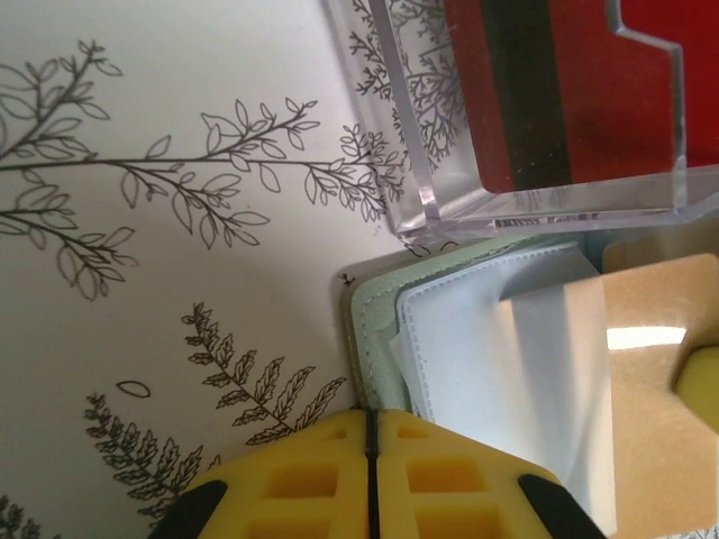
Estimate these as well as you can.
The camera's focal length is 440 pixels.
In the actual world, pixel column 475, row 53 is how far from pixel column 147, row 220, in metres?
roughly 0.066 metres
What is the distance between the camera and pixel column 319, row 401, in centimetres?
Estimated at 8.8 centimetres.
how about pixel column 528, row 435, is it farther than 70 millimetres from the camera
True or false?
True.
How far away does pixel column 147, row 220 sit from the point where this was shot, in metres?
It's about 0.067 metres away.
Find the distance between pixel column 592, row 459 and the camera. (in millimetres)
118 millimetres from the camera.
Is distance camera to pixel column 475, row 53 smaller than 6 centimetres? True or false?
False.
